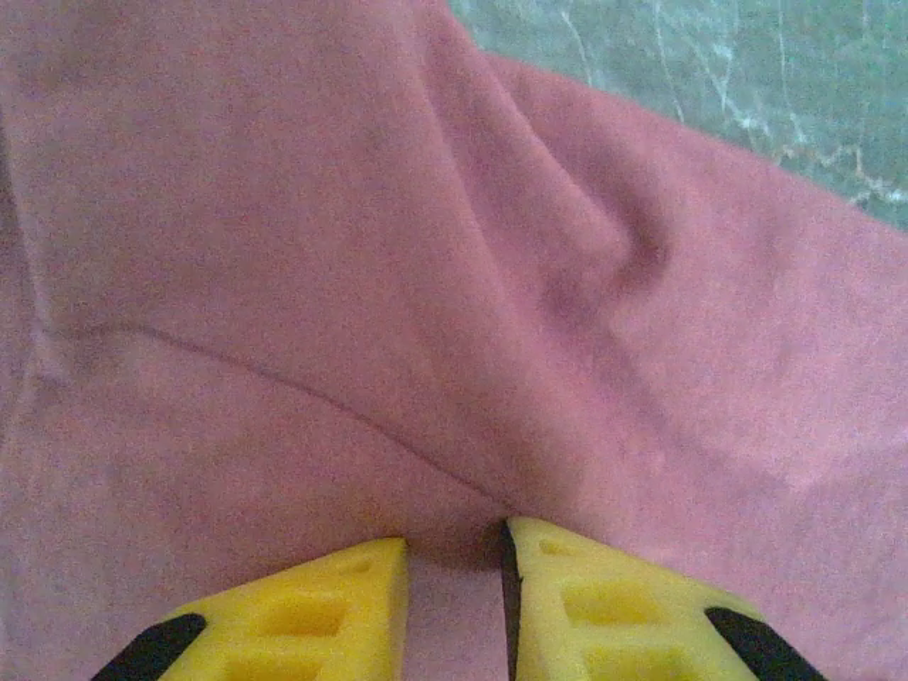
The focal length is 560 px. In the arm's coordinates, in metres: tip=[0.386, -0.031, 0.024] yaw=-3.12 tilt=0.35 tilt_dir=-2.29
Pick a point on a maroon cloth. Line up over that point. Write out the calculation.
Maroon cloth: pixel (351, 277)
Where the gripper would land: (446, 529)
Gap right in the picture ≈ -0.014 m
Gap up in the picture ≈ 0.044 m
Picture right, in the arm's axes = (cos(yaw), sin(yaw)) = (cos(-3.12), sin(-3.12)) = (-1.000, -0.022)
Picture up, in the arm's axes = (-sin(yaw), cos(yaw)) = (0.022, -1.000)
Move = gap right * picture right + gap up * picture up = -0.014 * (-1.000, -0.022) + 0.044 * (0.022, -1.000) = (0.015, -0.044) m
Target = tip + move = (0.386, -0.031) + (0.015, -0.044) = (0.401, -0.075) m
Length of the move = sqrt(0.015^2 + (-0.044)^2) = 0.046 m
Lined up before the move (within 0.02 m)? 0.046 >= 0.02, so no
